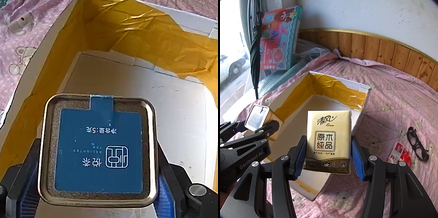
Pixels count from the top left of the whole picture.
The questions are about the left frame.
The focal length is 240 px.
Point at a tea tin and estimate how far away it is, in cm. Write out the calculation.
Position in the image: (99, 153)
Endpoints: (41, 149), (154, 152)
Span in the image = √((154 - 41)² + (152 - 149)²) = 113 px
Actual span ≈ 4.6 cm
Depth = focal length × actual span / span in the image = 240 × 4.6 / 113 = 9.8 cm
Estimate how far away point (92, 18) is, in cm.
34.0
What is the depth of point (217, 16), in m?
0.503
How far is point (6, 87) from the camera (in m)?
0.337
